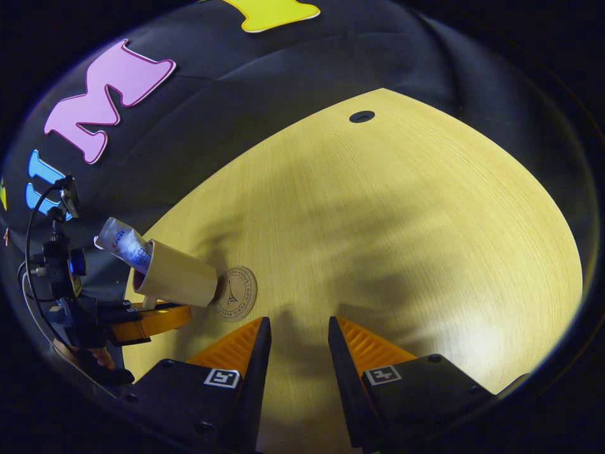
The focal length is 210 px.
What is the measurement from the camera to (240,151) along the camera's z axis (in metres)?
0.493

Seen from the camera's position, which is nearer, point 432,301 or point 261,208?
point 432,301

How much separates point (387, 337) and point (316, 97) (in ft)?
1.733

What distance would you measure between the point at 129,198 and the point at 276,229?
562 mm

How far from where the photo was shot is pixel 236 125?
41.2cm

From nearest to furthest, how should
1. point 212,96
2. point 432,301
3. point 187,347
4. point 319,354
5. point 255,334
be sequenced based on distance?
point 255,334 < point 432,301 < point 319,354 < point 187,347 < point 212,96

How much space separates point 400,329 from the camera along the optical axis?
142 mm

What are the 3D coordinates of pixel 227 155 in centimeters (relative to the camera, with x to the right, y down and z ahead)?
(-20.0, -22.2, 49.1)

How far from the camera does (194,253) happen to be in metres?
0.372

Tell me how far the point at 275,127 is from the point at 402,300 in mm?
492

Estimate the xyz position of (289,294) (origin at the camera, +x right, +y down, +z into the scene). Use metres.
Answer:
(-0.014, 0.087, 0.219)

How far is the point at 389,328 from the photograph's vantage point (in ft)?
0.486

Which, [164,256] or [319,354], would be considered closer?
[319,354]

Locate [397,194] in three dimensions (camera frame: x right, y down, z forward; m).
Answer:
(0.112, -0.044, 0.217)

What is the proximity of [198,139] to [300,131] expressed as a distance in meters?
0.253

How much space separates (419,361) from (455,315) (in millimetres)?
96

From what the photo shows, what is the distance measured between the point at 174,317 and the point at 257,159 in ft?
1.303

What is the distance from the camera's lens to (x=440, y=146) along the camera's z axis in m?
0.215

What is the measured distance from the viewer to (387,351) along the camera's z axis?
0.088 m

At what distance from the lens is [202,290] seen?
0.764ft

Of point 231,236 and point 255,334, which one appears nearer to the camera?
point 255,334

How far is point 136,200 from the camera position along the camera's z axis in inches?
19.32

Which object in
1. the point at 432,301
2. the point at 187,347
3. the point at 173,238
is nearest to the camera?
the point at 432,301
